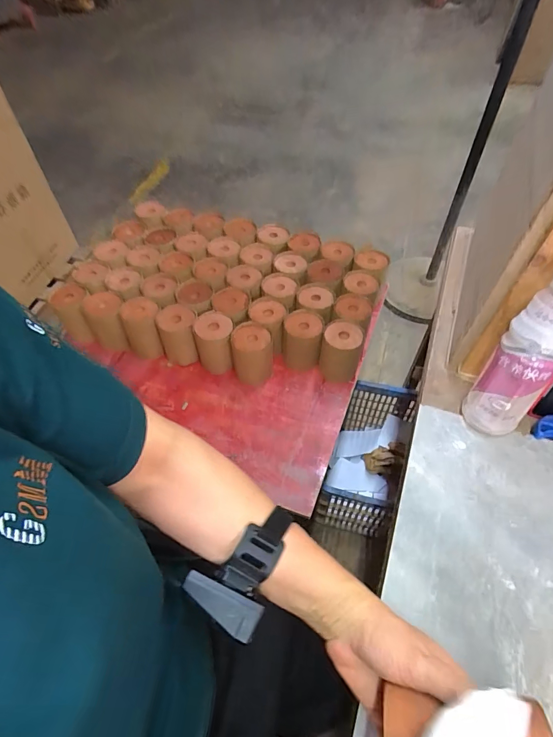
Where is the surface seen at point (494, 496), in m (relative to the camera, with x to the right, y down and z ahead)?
(0.250, 0.148, 0.426)

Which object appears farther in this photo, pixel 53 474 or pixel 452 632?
pixel 452 632

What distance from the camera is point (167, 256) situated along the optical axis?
97.3 cm

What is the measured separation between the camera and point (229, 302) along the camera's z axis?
0.865 meters

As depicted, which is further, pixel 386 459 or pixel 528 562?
pixel 386 459

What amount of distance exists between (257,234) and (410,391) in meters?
0.570

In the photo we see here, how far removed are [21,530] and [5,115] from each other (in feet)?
5.112

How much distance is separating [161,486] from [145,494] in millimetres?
15

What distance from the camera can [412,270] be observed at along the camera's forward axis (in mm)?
1708

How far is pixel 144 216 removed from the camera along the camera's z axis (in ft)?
3.547

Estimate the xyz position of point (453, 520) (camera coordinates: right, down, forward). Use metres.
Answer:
(0.196, 0.170, 0.408)

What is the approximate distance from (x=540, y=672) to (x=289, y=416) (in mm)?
549

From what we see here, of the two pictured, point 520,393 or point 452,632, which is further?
point 520,393

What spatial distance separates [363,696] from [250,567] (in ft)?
0.467

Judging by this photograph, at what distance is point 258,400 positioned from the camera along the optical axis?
0.833m

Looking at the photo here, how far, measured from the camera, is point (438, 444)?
472mm

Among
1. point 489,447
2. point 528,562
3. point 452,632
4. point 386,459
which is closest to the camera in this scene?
point 452,632

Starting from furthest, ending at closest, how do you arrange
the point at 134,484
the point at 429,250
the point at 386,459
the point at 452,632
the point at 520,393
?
the point at 429,250, the point at 386,459, the point at 520,393, the point at 452,632, the point at 134,484

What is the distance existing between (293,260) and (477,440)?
630 millimetres

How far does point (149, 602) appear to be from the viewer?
0.253m

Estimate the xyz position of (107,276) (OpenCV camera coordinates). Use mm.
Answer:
(-386, -203, 916)

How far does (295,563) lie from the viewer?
302mm

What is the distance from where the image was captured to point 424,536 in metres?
0.398
